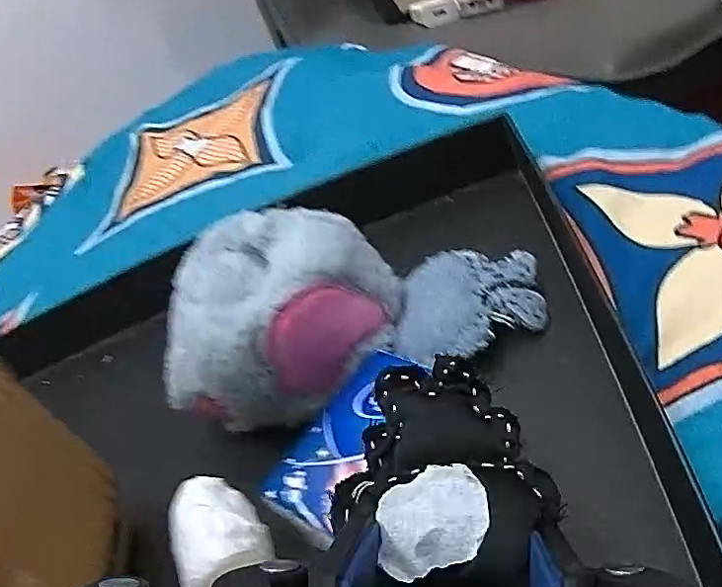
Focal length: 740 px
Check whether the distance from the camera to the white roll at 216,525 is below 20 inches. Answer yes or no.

Yes.

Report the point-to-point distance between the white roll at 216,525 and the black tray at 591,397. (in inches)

About 5.0 inches.

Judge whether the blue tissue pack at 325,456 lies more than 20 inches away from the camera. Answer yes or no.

No.

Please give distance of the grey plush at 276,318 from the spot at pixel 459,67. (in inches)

The distance is about 12.0 inches.

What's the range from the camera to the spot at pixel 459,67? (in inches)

Roughly 19.1 inches.

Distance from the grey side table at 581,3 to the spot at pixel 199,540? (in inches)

Looks like 21.9 inches.

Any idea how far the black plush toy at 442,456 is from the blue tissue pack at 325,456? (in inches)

About 3.9 inches.

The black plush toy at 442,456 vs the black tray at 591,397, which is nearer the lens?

The closer one is the black plush toy.

